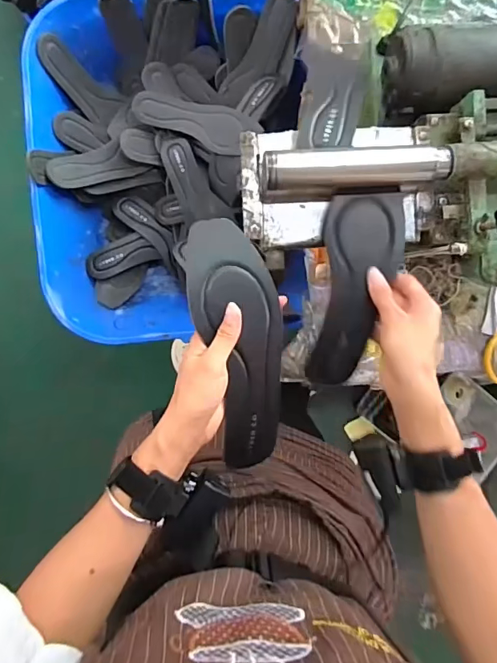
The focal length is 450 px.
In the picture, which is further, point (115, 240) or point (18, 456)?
point (18, 456)

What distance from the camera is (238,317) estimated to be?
0.390 m

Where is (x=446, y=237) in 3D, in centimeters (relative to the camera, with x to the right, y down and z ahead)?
(21.1, -10.1, 48.1)

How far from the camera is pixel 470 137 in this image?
44.5 centimetres

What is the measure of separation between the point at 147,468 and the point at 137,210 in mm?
599

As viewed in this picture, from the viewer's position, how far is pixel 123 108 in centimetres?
80.0

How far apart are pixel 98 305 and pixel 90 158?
0.268 meters

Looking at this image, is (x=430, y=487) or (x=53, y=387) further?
(x=53, y=387)

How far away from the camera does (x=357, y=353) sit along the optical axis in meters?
0.483

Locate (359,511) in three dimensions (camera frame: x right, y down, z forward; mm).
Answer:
(135, 219, 572)

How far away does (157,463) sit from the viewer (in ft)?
1.233

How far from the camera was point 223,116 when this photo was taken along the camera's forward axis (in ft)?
2.536

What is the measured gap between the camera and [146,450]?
1.241 ft

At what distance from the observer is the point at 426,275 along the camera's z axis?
702 mm

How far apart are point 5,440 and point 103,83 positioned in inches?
49.39

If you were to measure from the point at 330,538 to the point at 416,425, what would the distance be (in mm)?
144

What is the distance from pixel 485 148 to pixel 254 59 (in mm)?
497

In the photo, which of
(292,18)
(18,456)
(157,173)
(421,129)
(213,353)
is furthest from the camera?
(18,456)

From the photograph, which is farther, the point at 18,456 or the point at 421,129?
the point at 18,456

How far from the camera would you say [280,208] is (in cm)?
46.5

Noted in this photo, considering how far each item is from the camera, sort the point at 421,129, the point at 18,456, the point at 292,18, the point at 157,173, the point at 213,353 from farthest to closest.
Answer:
the point at 18,456 > the point at 157,173 > the point at 292,18 > the point at 421,129 > the point at 213,353

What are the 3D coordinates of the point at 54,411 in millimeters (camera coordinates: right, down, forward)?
(-674, 275, 1575)

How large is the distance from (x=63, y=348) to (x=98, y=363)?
13.5cm
